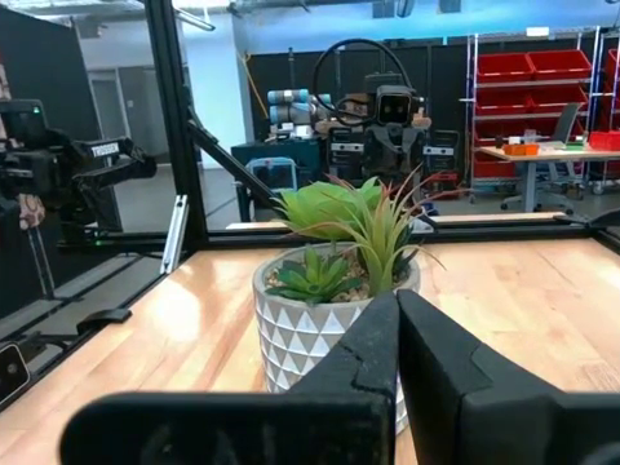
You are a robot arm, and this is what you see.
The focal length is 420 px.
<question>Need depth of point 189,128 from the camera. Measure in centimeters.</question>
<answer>73.4 cm</answer>
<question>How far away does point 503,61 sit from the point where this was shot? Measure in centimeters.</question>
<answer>328.9 cm</answer>
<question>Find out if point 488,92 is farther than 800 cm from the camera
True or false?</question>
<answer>false</answer>
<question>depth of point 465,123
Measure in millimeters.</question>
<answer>3490 mm</answer>
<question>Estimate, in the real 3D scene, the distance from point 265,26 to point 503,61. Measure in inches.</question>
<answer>93.7 in</answer>
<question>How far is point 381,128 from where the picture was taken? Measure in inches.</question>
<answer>22.4 in</answer>
